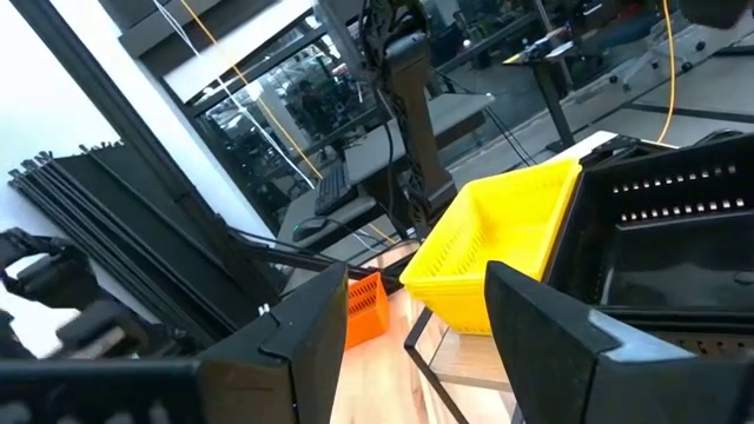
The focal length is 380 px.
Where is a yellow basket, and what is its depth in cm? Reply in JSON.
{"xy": [498, 225], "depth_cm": 39.5}
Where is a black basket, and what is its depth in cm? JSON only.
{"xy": [653, 253], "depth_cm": 27.6}
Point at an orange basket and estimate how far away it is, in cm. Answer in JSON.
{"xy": [362, 323], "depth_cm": 64.9}
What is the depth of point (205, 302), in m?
2.945
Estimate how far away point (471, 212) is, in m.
0.399
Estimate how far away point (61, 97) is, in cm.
293.3
